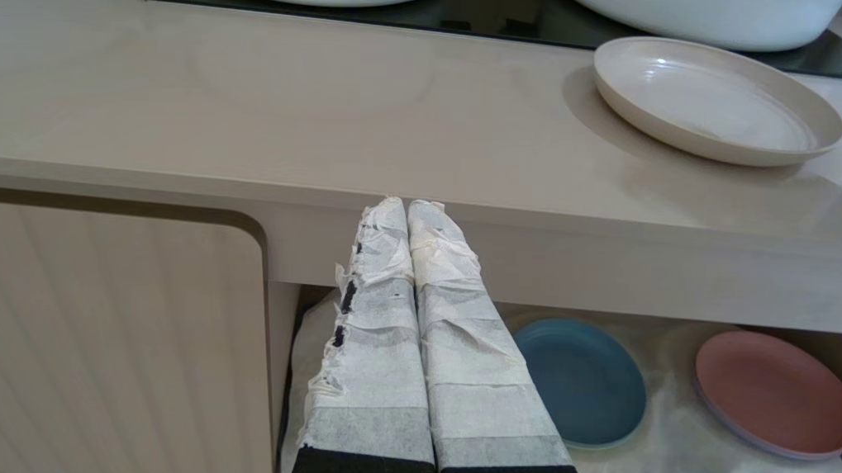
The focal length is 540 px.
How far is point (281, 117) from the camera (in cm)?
39.9
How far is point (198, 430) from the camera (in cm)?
54.6
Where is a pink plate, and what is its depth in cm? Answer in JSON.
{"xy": [778, 392], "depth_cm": 76.9}
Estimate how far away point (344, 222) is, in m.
0.365
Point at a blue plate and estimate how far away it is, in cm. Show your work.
Location: (579, 380)
Edge pixels: (557, 319), (618, 440)
Span in pixels = sqrt((618 - 557)^2 + (440 - 319)^2) = 136 px
Physical span ≈ 18.3 cm
Distance = focal length * physical span / span in pixels = 540 * 18.3 / 136 = 72.7 cm
